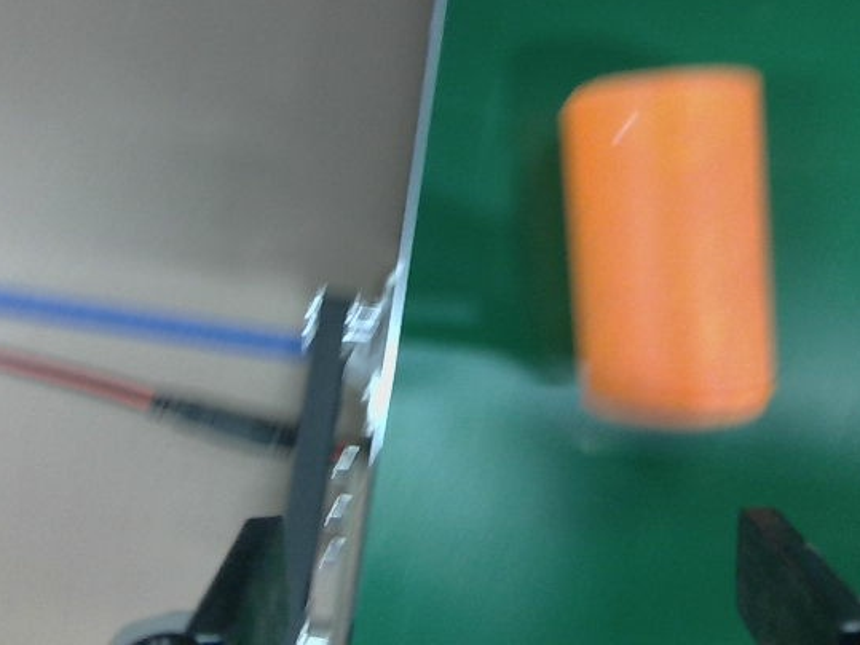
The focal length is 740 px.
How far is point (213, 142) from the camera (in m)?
0.269
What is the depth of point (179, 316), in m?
0.274
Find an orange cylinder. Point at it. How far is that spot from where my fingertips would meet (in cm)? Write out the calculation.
Where the fingertips would meet: at (505, 530), depth ≈ 16.0 cm
Orange cylinder: at (661, 146), depth ≈ 17.1 cm
Ahead = object depth − fingertip depth = 17.1 − 16.0 = 1.1 cm
Right of the fingertips ≈ 3.7 cm
Down from the fingertips ≈ -8.5 cm
Distance = √(ahead² + right² + down²) = √(1.1² + 3.7² + (-8.5)²) = 9.3 cm
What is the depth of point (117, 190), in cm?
27.0
